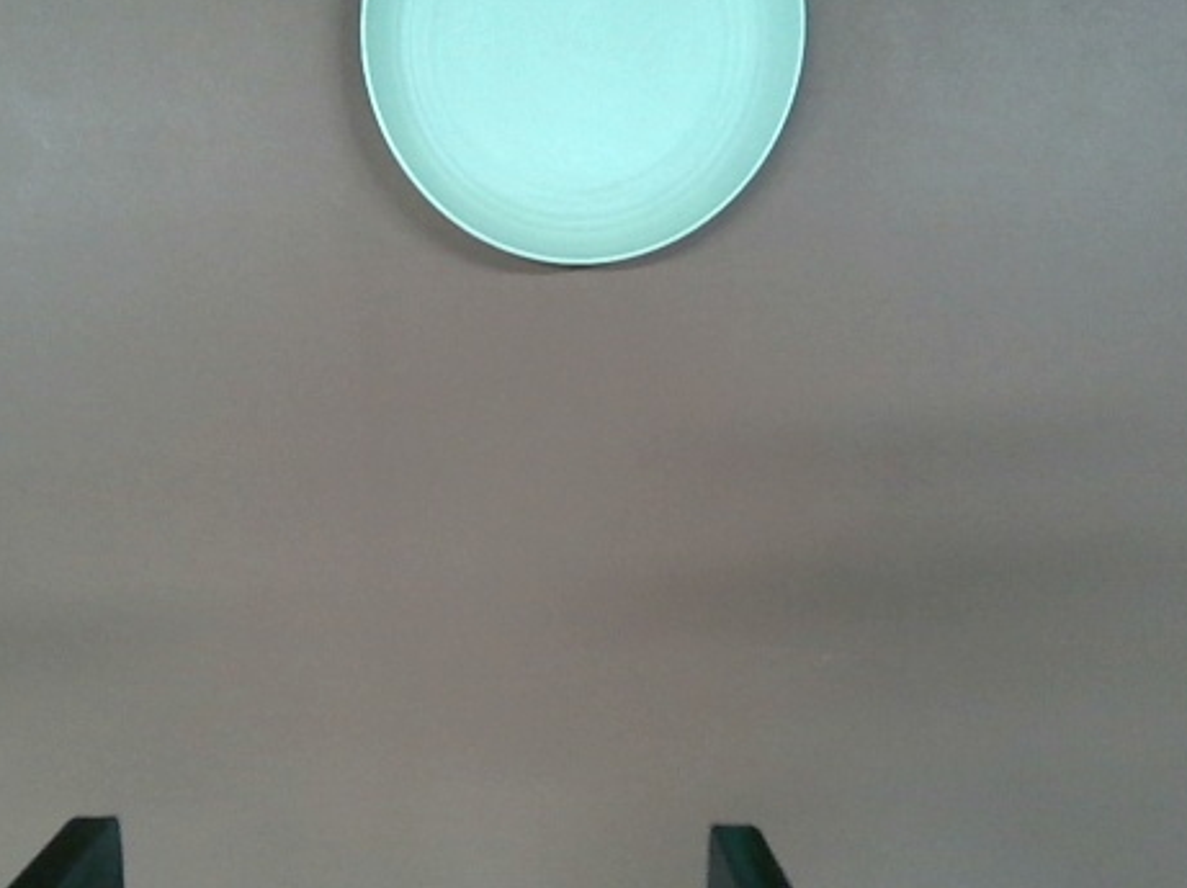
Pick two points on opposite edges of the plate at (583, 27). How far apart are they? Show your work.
True size ≈ 22.7 cm
Edge pixels: (364, 63), (799, 63)
Apparent size = 799 − 364 = 435 px
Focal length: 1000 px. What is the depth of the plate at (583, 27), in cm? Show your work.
Distance = focal length × true size ÷ apparent size = 1000 × 22.7 ÷ 435 = 52.2 cm
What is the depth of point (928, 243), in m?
0.555
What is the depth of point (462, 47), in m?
0.524
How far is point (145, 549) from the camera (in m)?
0.597
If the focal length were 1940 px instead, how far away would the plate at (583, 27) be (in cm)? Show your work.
Distance = focal length × true size ÷ apparent size = 1940 × 22.7 ÷ 435 = 101.2 cm
